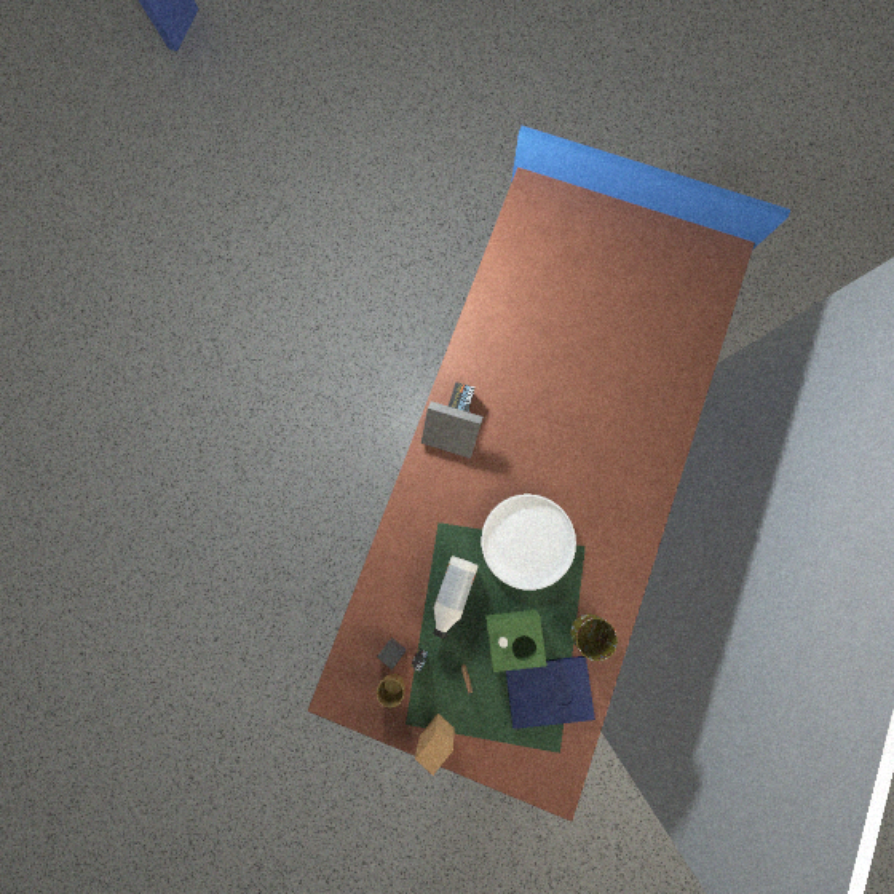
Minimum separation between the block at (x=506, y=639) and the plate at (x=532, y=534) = 2 inches
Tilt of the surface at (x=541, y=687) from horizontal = 0 degrees
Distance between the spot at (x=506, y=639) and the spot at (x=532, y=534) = 9 inches
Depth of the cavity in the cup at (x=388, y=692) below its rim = 2 inches
